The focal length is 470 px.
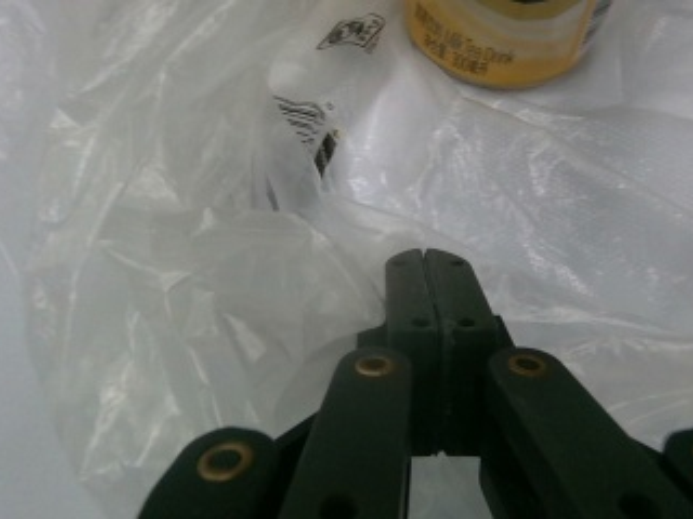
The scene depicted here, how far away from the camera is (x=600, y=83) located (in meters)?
0.14

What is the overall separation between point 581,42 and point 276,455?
13.3 cm

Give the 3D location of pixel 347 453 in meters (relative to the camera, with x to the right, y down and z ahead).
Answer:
(0.000, 0.023, 0.056)

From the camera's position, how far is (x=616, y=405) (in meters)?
0.11

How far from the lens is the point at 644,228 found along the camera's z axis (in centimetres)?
12.9

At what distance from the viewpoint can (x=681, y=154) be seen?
0.13 m

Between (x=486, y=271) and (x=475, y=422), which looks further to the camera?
(x=486, y=271)

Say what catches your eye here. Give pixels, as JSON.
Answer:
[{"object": "bag", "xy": [189, 249]}]

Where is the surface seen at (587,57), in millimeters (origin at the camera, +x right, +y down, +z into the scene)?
(77, -65, 144)

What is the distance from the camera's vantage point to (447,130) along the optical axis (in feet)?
0.48

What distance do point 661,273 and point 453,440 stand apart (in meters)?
0.09

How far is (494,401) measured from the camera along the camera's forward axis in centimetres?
6.9

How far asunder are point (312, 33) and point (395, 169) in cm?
5.0

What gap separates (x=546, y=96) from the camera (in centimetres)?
13.7

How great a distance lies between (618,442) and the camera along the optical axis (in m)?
0.05

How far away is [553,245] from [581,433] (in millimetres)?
87

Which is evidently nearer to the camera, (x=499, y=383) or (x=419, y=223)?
(x=499, y=383)
